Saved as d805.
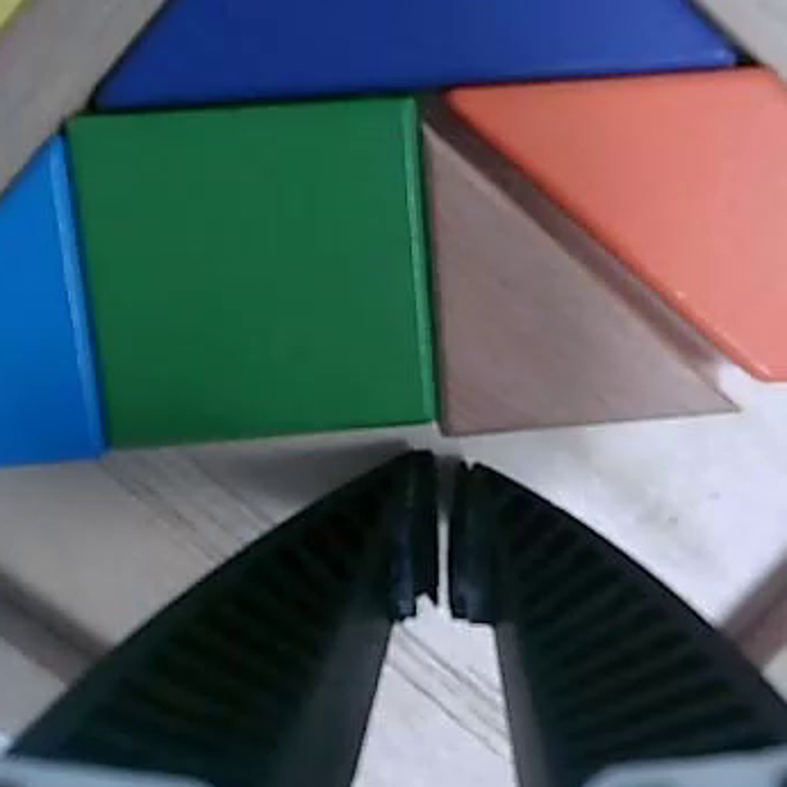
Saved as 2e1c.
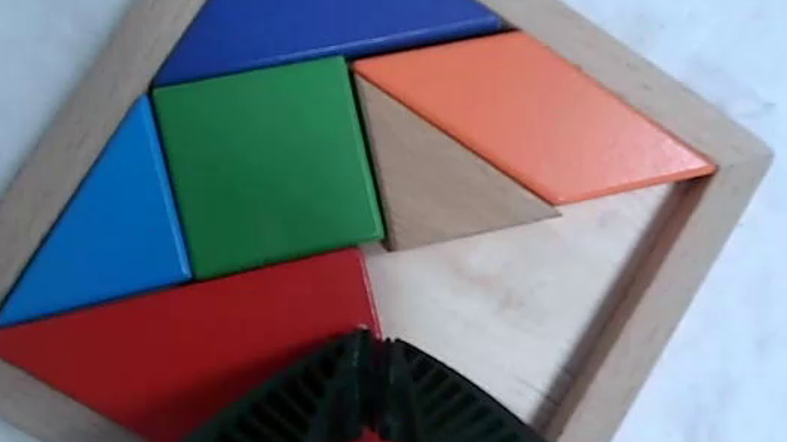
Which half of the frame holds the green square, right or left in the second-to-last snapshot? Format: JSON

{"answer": "left"}

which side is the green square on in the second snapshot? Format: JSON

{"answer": "left"}

